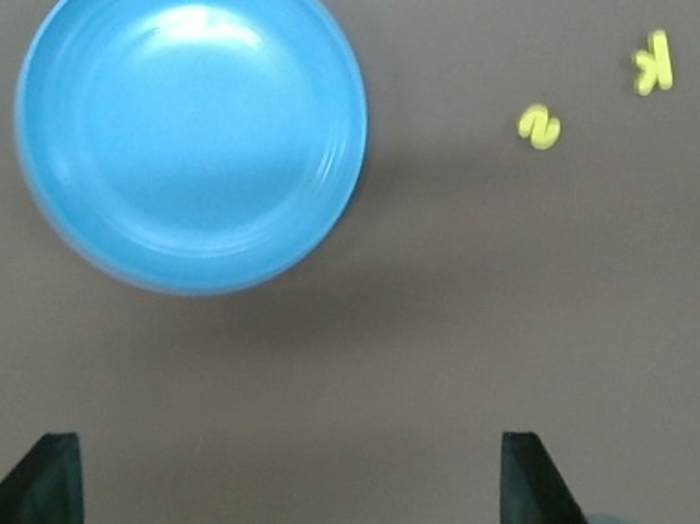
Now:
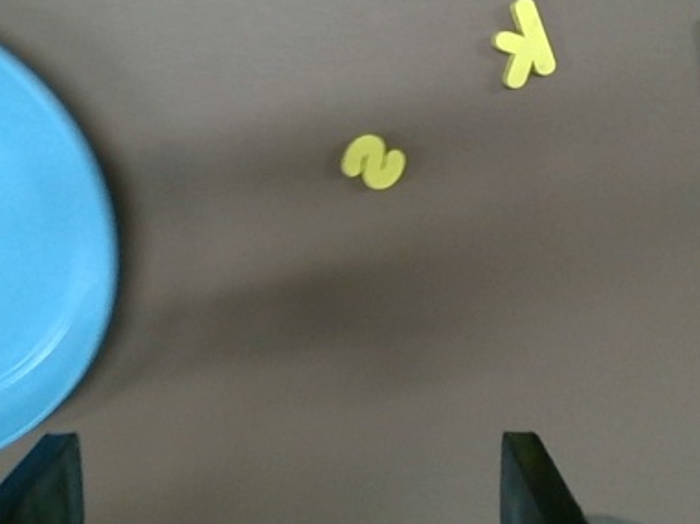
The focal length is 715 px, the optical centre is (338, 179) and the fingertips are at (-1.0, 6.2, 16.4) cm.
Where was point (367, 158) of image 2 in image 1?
[535, 121]
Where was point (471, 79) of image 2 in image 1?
[613, 83]
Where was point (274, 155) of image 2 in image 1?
[473, 111]
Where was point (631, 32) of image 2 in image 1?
out of view
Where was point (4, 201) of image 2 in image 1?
[286, 106]
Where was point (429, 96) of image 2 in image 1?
[583, 89]
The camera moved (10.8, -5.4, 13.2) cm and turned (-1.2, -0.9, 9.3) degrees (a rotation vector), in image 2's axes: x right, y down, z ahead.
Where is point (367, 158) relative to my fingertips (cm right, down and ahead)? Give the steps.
In image 1: (535, 121)
Lens distortion: small
Without the rotation = (535, 121) rotated by (1.2, 0.9, -9.3) degrees = (534, 73)
Parallax in x = 534 - 367 = 167 px
Pixels from centre = 534 - 338 = 196 px
Depth = (focal length * move right - pixels from centre * move ahead) / parallax = (715 * 10.8 - 196 * 13.2) / 167 = (7722 - 2587.2) / 167 = 5134.8 / 167 = 30.7 cm
Right of the camera = (x - centre x) * depth / focal length = (367 - 338) * 30.7 / 715 = 1.2 cm
Down from the camera = (y - centre y) * depth / focal length = (158 - 179) * 30.7 / 715 = -0.9 cm
Offset = (right, down, depth) - fingertips = (1.2, -0.9, 30.7) - (-1.0, 6.2, 16.4) = (2.2, -7.1, 14.3) cm
If I closed now, would that point be between the fingertips? no
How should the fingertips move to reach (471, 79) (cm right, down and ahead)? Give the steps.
In image 1: (613, 83)
Lens distortion: small
Without the rotation = (613, 83) rotated by (1.2, 0.9, -9.3) degrees = (606, 23)
Parallax in x = 606 - 471 = 135 px
Pixels from centre = 606 - 338 = 268 px
Depth = (focal length * move right - pixels from centre * move ahead) / parallax = (715 * 10.8 - 268 * 13.2) / 135 = (7722 - 3537.6) / 135 = 4184.4 / 135 = 31.0 cm
Right of the camera = (x - centre x) * depth / focal length = (471 - 338) * 31.0 / 715 = 5.8 cm
Down from the camera = (y - centre y) * depth / focal length = (79 - 179) * 31.0 / 715 = -4.3 cm
Offset = (right, down, depth) - fingertips = (5.8, -4.3, 31.0) - (-1.0, 6.2, 16.4) = (6.8, -10.5, 14.6) cm
If I closed now, would that point be between the fingertips? no
